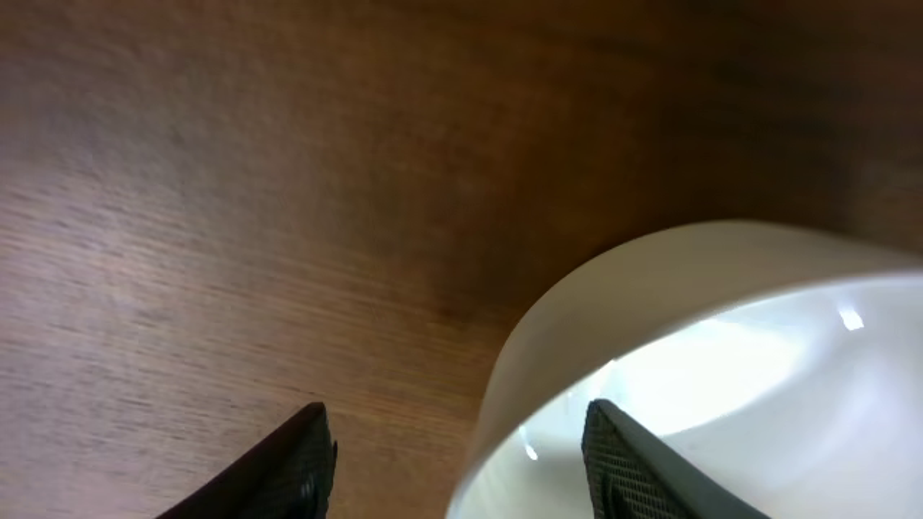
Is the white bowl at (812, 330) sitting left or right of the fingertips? right
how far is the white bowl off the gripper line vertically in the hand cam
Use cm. up: 0.7 centimeters
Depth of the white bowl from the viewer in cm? around 11.4 centimeters
